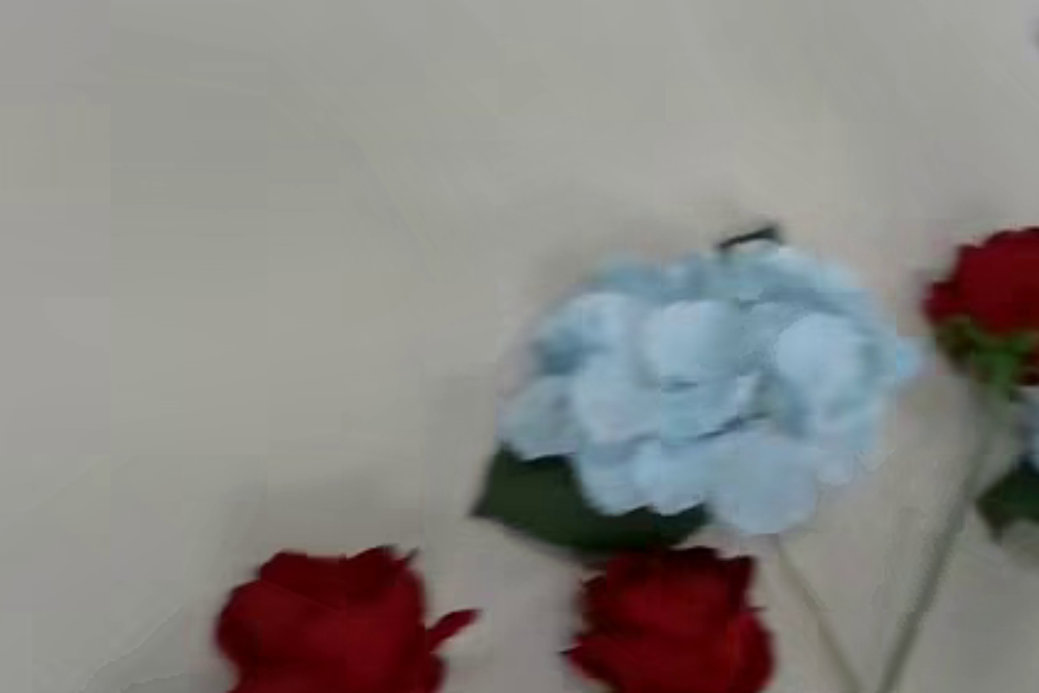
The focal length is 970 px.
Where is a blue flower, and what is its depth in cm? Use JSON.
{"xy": [752, 387], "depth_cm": 36.5}
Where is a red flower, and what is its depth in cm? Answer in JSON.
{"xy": [691, 642], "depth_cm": 36.5}
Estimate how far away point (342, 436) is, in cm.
36.8
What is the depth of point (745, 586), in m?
0.389
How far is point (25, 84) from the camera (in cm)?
32.7
